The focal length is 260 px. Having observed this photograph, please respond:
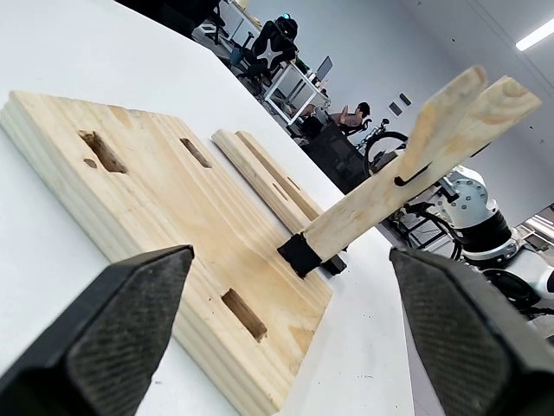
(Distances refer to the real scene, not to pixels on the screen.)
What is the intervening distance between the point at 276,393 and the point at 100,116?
0.716 feet

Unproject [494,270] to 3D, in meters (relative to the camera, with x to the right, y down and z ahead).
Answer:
(0.282, 0.057, 0.355)

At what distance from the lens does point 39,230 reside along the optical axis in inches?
5.46

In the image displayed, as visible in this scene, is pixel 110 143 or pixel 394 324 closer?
pixel 110 143

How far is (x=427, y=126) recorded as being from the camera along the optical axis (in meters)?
0.182

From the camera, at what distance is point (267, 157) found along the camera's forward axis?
38.1 cm

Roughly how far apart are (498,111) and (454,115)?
6.5 cm

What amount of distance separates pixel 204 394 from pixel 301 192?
290 millimetres

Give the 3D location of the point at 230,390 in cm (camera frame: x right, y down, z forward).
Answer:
(-3.1, 9.0, 14.6)

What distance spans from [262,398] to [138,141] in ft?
0.643

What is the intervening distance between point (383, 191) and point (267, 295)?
135mm

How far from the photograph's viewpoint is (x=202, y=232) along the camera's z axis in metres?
0.188

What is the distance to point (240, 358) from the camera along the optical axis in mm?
142

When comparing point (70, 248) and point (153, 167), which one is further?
point (153, 167)

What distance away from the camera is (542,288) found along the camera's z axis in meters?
0.323

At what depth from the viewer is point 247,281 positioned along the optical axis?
189 mm

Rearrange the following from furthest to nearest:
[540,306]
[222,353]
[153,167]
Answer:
[540,306] > [153,167] > [222,353]

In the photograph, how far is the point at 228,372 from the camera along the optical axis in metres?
0.143

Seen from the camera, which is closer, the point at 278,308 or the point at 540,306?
the point at 278,308

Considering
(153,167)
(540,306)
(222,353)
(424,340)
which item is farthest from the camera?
(540,306)

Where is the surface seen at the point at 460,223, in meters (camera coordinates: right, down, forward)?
(0.231, -0.008, 0.349)

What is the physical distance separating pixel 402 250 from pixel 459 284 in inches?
1.18

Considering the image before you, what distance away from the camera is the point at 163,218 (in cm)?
16.8
